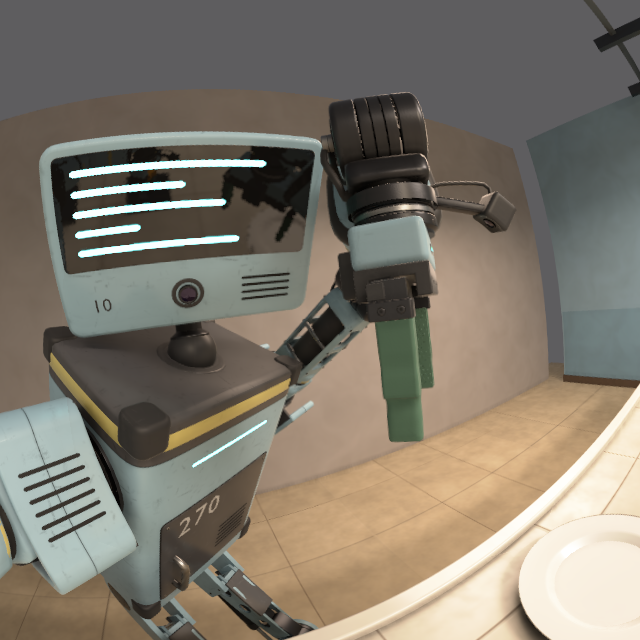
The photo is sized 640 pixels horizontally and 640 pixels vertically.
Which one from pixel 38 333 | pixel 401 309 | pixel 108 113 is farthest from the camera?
pixel 108 113

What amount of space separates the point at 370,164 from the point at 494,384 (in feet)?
11.694

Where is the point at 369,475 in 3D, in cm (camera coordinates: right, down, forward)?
(37.7, 118.4, 228.9)

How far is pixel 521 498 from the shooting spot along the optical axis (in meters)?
1.530

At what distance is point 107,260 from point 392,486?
228.3 centimetres

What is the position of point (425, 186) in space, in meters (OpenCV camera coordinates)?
(0.074, -0.093, 0.208)

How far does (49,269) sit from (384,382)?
7.921ft

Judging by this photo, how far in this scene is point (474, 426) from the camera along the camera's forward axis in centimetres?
280.5

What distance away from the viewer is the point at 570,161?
2.808m

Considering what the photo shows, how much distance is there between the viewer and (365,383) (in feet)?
8.319

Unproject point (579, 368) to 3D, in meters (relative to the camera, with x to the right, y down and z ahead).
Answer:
(3.220, 0.602, 3.152)

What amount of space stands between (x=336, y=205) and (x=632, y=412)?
37.42 inches

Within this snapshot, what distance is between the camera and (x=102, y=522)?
21.6 centimetres

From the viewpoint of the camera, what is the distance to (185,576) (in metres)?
0.356

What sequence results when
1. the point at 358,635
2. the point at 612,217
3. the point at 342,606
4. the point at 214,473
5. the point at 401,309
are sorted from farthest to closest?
1. the point at 612,217
2. the point at 342,606
3. the point at 214,473
4. the point at 358,635
5. the point at 401,309

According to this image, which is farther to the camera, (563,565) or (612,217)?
(612,217)

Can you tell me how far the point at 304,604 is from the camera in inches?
42.42

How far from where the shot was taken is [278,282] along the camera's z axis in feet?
1.330

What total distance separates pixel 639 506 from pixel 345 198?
2.097 feet

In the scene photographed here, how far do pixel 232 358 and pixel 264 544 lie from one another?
165.4 centimetres

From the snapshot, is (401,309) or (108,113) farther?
(108,113)

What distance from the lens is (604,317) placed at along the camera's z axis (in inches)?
109.66

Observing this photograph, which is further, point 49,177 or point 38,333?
point 38,333
